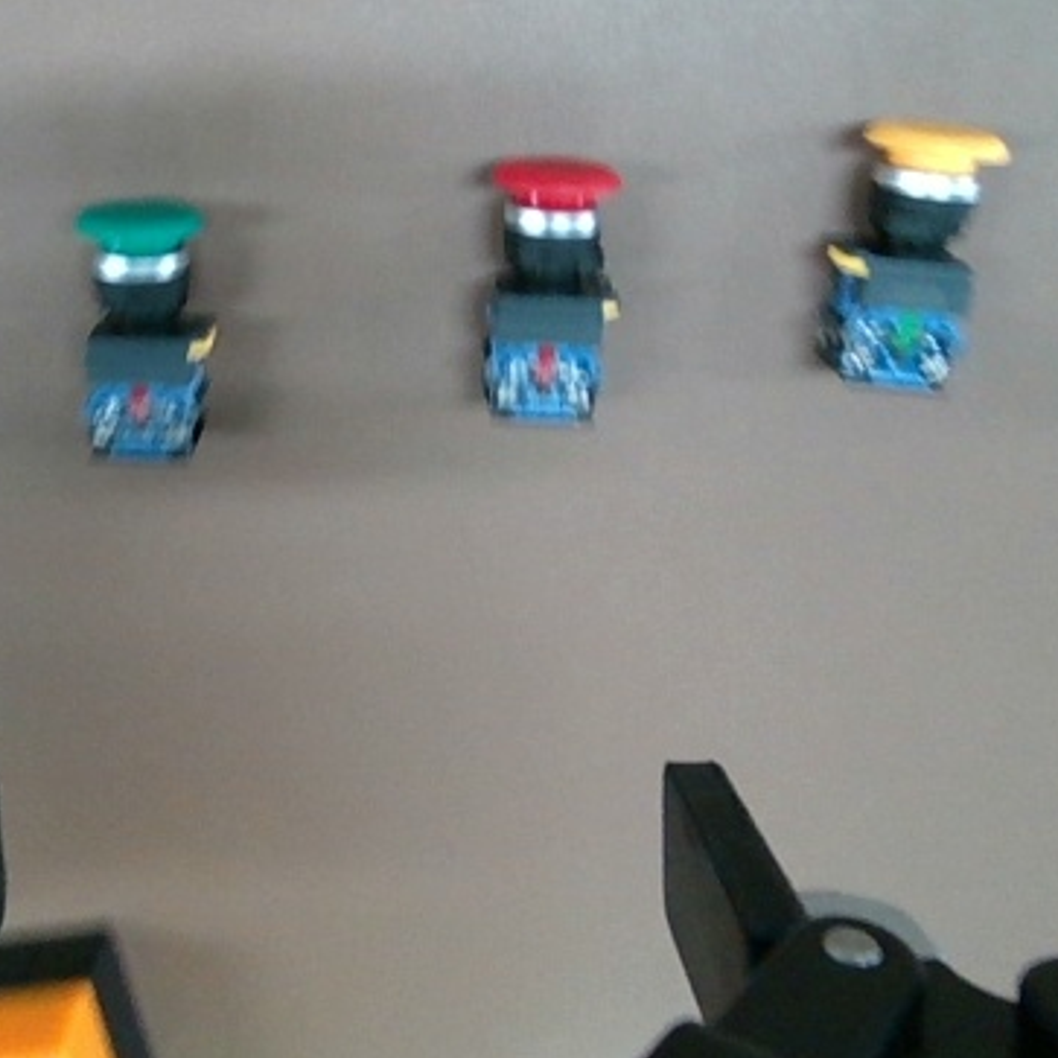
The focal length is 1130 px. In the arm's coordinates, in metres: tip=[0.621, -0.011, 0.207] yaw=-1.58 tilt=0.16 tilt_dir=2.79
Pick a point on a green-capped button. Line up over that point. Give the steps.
Green-capped button: at (141, 322)
Spot straight below the gripper: (401, 382)
Offset right in the picture ≈ -0.079 m
Offset up in the picture ≈ 0.025 m
Picture right, in the arm's axes = (cos(yaw), sin(yaw)) = (cos(-1.58), sin(-1.58)) = (-0.009, -1.000)
Picture up, in the arm's axes = (-sin(yaw), cos(yaw)) = (1.000, -0.009)
Move = offset right × picture right + offset up × picture up = -0.079 × (-0.009, -1.000) + 0.025 × (1.000, -0.009) = (0.026, 0.079) m
New position = tip + move = (0.621, -0.011) + (0.026, 0.079) = (0.647, 0.068) m
Length of the move = √(0.026² + 0.079²) = 0.083 m
Lined up before the move (within 0.02 m)? 0.083 ≥ 0.02, so no
